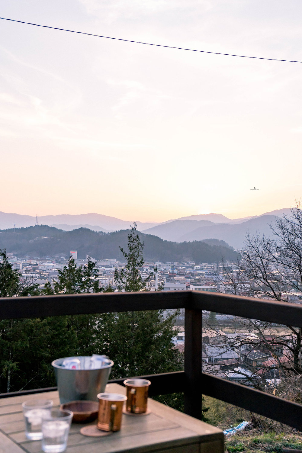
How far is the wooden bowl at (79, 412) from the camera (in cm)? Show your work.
Edges: (60, 408), (98, 408)
Physical span ≈ 9.4 cm
Apparent span = 98 - 60 = 38 px
Focal length ≈ 410 px
Distance = focal length × physical span / apparent span = 410 × 9.4 / 38 = 101.4 cm
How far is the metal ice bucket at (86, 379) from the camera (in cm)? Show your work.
Edges: (51, 364), (113, 364)
Physical span ≈ 15.9 cm
Apparent span = 113 - 51 = 62 px
Distance = focal length × physical span / apparent span = 410 × 15.9 / 62 = 105.1 cm
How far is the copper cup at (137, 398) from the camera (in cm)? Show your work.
Edges: (137, 378), (137, 413)
Physical span ≈ 9.5 cm
Apparent span = 413 - 378 = 35 px
Distance = focal length × physical span / apparent span = 410 × 9.5 / 35 = 111.3 cm
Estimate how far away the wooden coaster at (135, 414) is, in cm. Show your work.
Edges: (122, 411), (150, 412)
Physical span ≈ 7.6 cm
Apparent span = √((150 - 122)² + (412 - 411)²) = 28 px
Distance = focal length × physical span / apparent span = 410 × 7.6 / 28 = 111.3 cm
